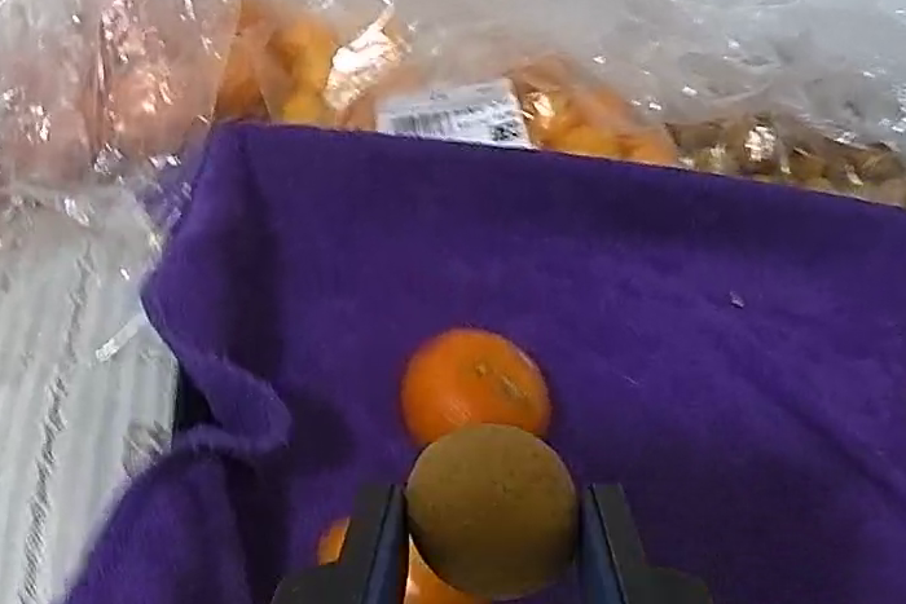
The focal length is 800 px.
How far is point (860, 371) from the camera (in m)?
0.299
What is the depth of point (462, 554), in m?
0.110
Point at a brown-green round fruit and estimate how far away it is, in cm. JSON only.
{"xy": [491, 494], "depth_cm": 11.0}
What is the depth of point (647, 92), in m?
0.348
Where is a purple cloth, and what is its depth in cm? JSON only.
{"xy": [735, 348], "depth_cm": 29.0}
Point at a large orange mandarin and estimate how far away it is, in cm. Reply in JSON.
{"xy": [462, 378], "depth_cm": 21.1}
